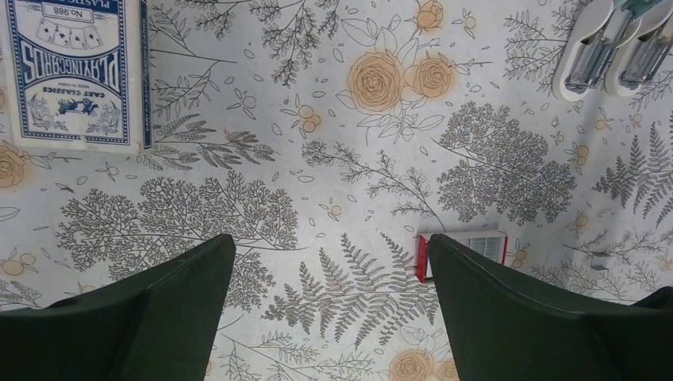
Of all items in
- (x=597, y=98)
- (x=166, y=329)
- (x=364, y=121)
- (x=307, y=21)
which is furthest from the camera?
(x=597, y=98)

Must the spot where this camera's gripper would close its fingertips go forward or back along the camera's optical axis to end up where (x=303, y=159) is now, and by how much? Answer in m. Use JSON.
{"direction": "forward", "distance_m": 0.085}

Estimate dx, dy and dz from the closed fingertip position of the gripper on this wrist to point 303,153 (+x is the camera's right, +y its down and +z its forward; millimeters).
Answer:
(-21, -46, 84)

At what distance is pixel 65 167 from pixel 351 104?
0.611 ft

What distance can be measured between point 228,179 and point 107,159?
75mm

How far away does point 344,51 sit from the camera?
222 mm

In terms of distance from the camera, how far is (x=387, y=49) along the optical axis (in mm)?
227

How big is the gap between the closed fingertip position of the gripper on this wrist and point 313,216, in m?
0.098

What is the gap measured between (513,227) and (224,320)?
0.782ft

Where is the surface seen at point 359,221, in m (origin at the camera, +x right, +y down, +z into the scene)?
(0.015, 0.020, 0.253)

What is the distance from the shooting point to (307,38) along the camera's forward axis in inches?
8.53

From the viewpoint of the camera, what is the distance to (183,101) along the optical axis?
0.214 metres

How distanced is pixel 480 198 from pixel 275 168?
0.158 meters

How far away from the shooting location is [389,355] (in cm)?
28.6

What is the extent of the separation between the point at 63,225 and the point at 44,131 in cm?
6.6

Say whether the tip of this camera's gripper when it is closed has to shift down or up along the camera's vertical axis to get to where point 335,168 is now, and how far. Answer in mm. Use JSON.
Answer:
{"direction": "up", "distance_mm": 37}

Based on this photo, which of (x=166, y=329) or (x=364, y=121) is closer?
(x=166, y=329)

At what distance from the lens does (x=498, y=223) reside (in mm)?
273

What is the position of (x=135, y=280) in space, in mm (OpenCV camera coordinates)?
(-54, 23, 90)

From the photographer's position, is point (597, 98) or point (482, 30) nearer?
point (482, 30)

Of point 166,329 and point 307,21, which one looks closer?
point 166,329

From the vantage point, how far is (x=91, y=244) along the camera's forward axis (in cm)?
22.5

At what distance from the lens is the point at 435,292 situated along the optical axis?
0.278 meters

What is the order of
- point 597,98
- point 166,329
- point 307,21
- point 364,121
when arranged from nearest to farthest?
point 166,329 → point 307,21 → point 364,121 → point 597,98

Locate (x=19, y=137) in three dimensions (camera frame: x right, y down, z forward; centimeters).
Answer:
(-17.6, -3.1, 18.6)

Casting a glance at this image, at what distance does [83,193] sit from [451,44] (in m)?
0.262

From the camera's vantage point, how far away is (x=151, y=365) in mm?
82
